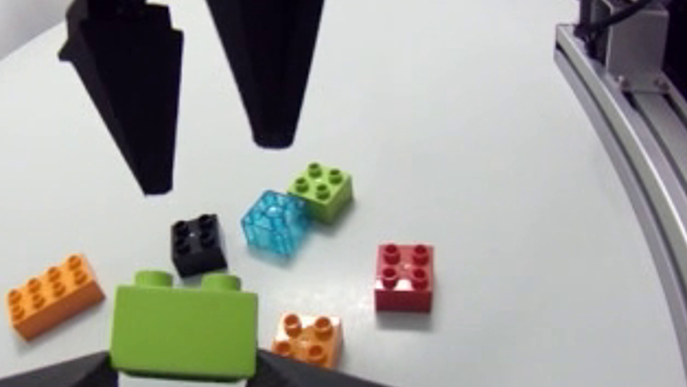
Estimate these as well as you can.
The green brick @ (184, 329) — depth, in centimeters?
10.0cm

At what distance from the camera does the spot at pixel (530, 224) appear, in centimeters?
30.1cm

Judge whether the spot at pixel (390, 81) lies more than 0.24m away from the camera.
yes

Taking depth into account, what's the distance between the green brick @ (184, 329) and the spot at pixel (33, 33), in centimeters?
108.1cm

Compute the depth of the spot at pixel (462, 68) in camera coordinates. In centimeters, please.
44.7cm

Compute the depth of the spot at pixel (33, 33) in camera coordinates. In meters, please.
0.894m

